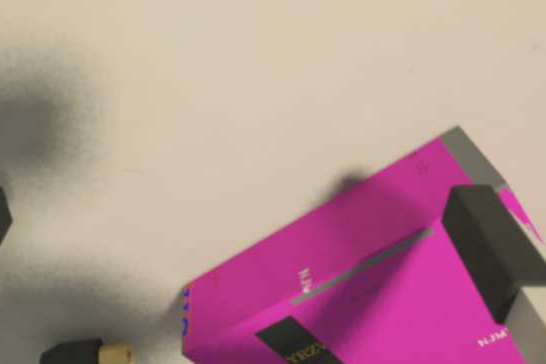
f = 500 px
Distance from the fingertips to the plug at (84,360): 12 cm.
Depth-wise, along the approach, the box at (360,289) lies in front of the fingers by 1 cm.
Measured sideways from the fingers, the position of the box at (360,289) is 4 cm right.
